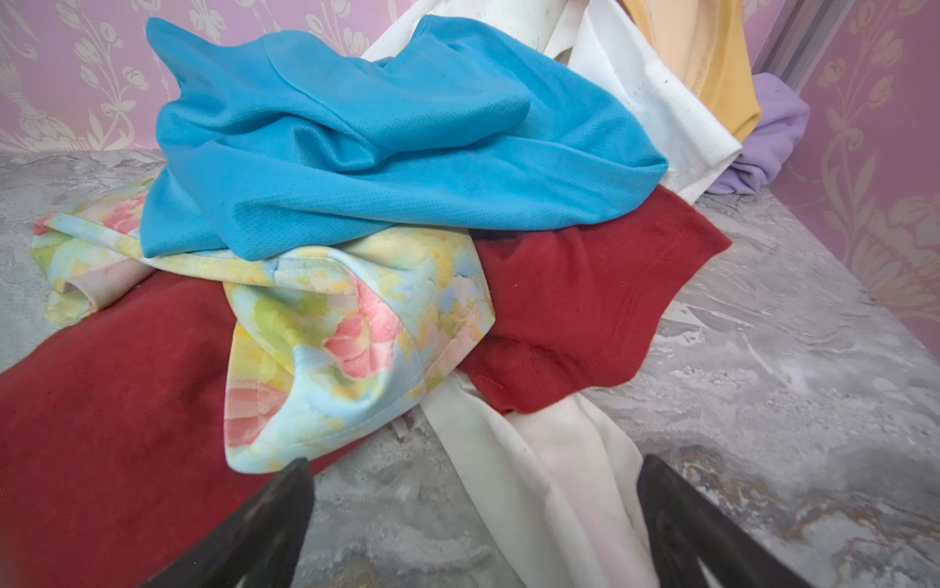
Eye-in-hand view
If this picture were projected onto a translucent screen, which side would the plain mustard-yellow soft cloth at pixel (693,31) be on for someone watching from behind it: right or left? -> left
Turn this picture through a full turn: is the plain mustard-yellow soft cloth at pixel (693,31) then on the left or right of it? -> right
